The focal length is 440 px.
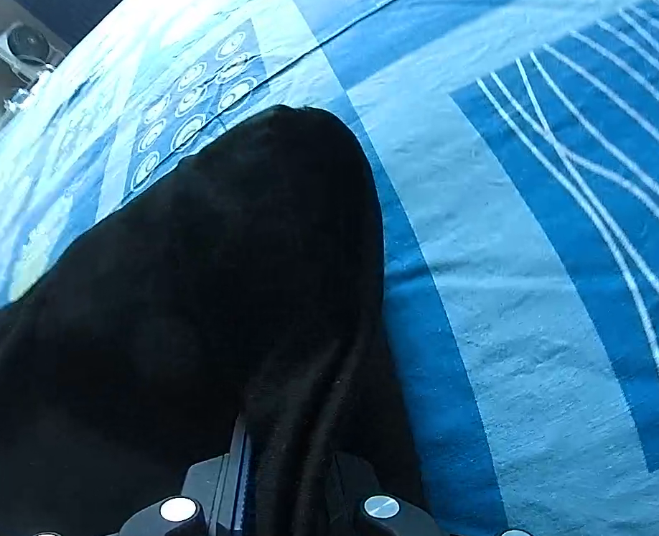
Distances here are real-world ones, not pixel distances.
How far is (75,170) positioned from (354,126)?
39.7 cm

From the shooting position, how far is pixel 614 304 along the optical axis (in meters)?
0.12

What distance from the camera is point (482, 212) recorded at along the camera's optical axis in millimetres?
154

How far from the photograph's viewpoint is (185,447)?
14.3 centimetres

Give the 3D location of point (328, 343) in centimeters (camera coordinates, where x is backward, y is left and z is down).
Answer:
(-12.5, 0.0, 2.2)

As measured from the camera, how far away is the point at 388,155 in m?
0.19

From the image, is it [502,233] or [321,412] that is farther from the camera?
[502,233]

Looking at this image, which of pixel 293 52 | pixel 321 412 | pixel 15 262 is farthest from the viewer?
pixel 15 262

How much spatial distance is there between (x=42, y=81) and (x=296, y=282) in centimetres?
229.8

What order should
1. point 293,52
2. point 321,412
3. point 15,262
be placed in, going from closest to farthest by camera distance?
1. point 321,412
2. point 293,52
3. point 15,262

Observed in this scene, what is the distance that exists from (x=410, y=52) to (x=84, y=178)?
14.29 inches

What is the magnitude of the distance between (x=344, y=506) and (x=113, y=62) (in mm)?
808

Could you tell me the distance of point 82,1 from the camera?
2228mm

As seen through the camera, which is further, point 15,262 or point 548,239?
point 15,262

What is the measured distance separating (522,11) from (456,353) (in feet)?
0.61

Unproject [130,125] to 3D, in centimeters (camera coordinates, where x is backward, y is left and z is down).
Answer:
(-40.6, 20.0, -15.2)

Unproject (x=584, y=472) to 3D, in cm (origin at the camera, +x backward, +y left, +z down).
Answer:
(-9.9, -7.4, 5.4)

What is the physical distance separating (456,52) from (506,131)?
0.07 m

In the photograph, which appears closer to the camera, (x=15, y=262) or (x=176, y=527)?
(x=176, y=527)

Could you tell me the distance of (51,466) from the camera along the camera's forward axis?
0.16 metres

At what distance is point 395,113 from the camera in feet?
0.66

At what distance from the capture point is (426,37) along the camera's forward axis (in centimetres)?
21.7

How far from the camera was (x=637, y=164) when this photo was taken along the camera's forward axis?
0.417ft
